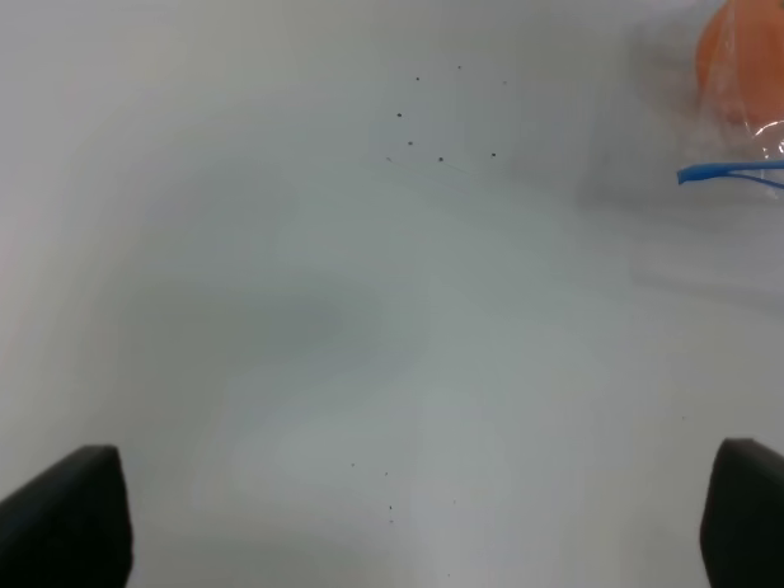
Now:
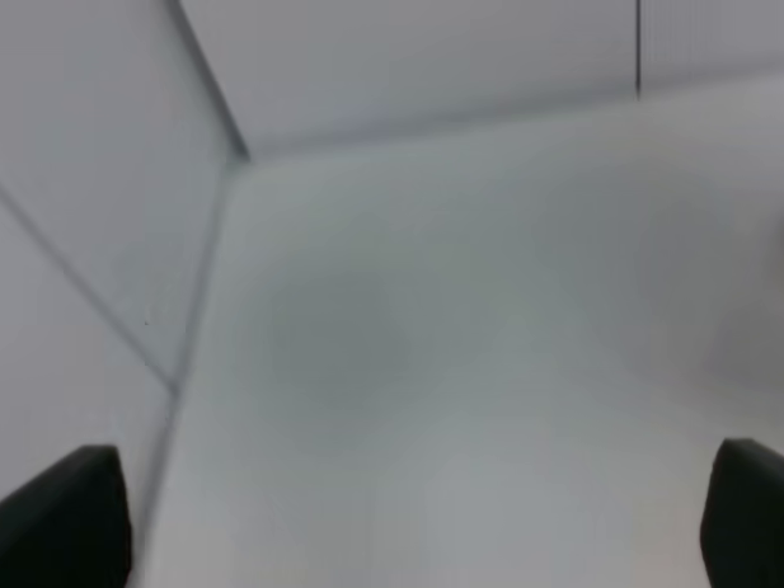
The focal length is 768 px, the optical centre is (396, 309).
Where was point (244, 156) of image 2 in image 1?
out of view
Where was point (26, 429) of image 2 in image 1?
out of view
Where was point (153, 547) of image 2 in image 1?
out of view
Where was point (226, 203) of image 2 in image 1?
out of view
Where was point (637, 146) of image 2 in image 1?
out of view
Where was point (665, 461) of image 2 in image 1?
[506, 291]
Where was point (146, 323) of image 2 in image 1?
out of view
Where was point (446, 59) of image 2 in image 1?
out of view
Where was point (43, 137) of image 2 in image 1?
out of view
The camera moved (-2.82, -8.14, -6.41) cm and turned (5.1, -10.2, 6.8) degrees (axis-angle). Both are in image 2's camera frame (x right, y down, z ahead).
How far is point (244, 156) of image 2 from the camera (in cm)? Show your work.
Match in image 1: out of view, so can't triangulate
Depth ≈ 88.9 cm
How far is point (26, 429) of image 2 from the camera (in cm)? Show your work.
Match in image 1: out of view, so can't triangulate
Depth ≈ 50.7 cm
